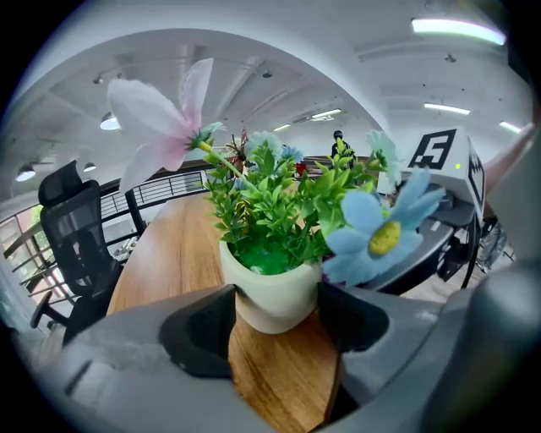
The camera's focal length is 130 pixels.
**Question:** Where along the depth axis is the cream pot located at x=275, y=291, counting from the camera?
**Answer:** 9.5cm.

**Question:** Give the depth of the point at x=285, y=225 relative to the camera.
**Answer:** 10.7cm.

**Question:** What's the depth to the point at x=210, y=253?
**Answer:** 22.6cm.

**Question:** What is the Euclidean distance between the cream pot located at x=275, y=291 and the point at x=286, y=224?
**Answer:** 5.6cm.

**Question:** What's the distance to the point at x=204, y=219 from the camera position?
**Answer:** 38.1cm.

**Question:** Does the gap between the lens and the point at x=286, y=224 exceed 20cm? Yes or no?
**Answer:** No.

